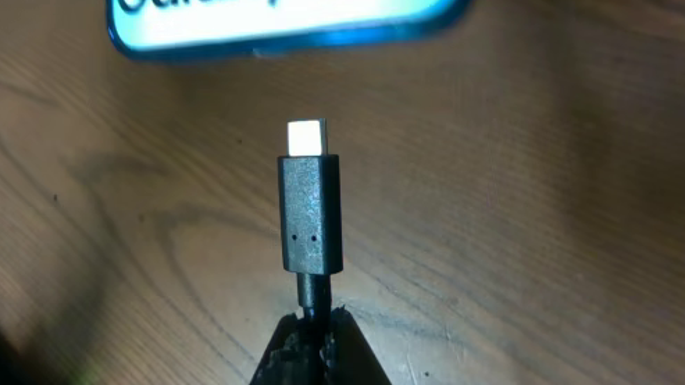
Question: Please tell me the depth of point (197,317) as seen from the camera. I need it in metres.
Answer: It's about 0.293 m away.

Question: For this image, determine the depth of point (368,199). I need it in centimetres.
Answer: Roughly 26.8 cm from the viewpoint.

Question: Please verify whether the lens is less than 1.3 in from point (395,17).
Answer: No.

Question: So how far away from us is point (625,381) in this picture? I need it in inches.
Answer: It's 8.5 in away.

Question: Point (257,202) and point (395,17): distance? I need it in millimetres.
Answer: Approximately 233 mm.

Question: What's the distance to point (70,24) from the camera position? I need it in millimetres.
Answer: Somewhere near 377 mm.

